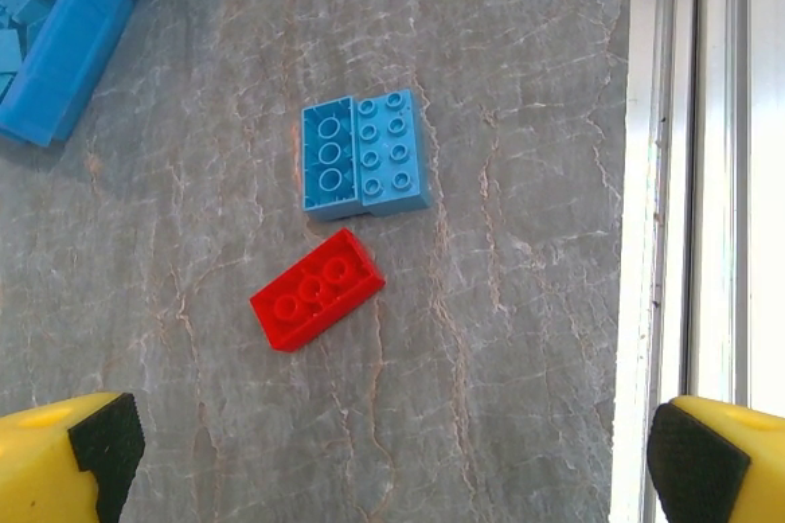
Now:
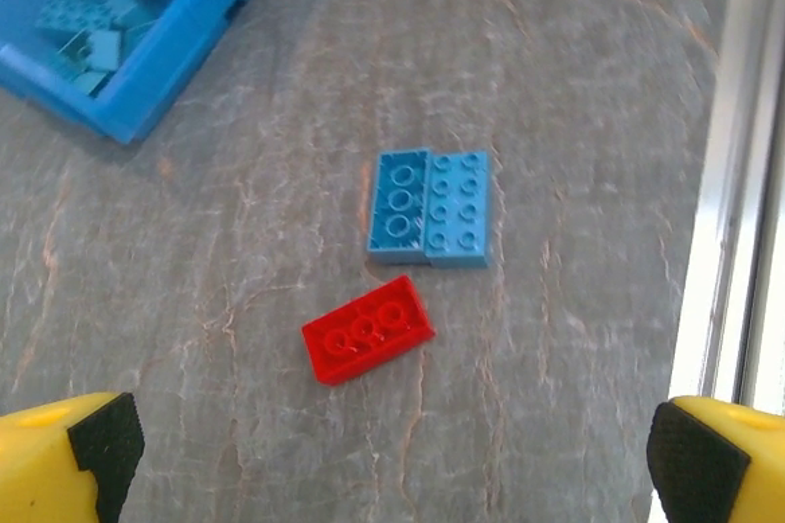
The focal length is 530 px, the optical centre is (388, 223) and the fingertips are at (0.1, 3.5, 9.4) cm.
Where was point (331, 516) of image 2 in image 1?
[310, 479]
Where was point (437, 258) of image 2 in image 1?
[374, 205]
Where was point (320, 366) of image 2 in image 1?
[274, 334]
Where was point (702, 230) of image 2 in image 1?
[634, 132]
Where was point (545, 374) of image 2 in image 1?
[498, 301]
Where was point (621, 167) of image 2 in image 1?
[547, 81]
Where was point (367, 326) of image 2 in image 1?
[315, 286]
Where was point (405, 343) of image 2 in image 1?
[356, 296]
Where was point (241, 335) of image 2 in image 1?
[195, 319]
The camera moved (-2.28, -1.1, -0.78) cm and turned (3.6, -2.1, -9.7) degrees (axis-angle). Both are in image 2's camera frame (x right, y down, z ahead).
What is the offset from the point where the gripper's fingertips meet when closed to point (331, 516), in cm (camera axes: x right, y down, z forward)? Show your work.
Same point in image 1: (310, 479)
Lens distortion: small
With the camera's turn undone = (310, 479) rotated by (-3.6, 2.1, 9.7) degrees = (282, 504)
Disparity in x = 282 - 331 = -49 px
Pixels from centre = 282 - 388 = -106 px
Depth = (focal length × move right - pixels from centre × move ahead) / disparity = (530 × (-2.28) - (-106) × (-0.78)) / (-49) = (-1208.4 - 82.68) / (-49) = -1291.08 / (-49) = 26.3 cm
Right of the camera ≈ -2.9 cm
Down from the camera ≈ 14.7 cm
Offset = (right, down, depth) - fingertips = (-2.9, 14.7, 26.3) - (0.1, 3.5, 9.4) = (-3.0, 11.2, 16.9) cm
If I closed now, would that point be between the fingertips? no
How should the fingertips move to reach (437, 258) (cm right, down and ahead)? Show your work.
Same point in image 1: (374, 205)
Lens distortion: small
With the camera's turn undone = (374, 205) rotated by (-3.6, 2.1, 9.7) degrees = (394, 238)
Disparity in x = 394 - 437 = -43 px
Pixels from centre = 394 - 388 = 6 px
Depth = (focal length × move right - pixels from centre × move ahead) / disparity = (530 × (-2.28) - 6 × (-0.78)) / (-43) = (-1208.4 - (-4.68)) / (-43) = -1203.72 / (-43) = 28.0 cm
Right of the camera = (x - centre x) × depth / focal length = (437 - 388) × 28.0 / 530 = 2.6 cm
Down from the camera = (y - centre y) × depth / focal length = (258 - 223) × 28.0 / 530 = 1.8 cm
Offset = (right, down, depth) - fingertips = (2.6, 1.8, 28.0) - (0.1, 3.5, 9.4) = (2.5, -1.7, 18.6) cm
If I closed now, would that point be between the fingertips? no
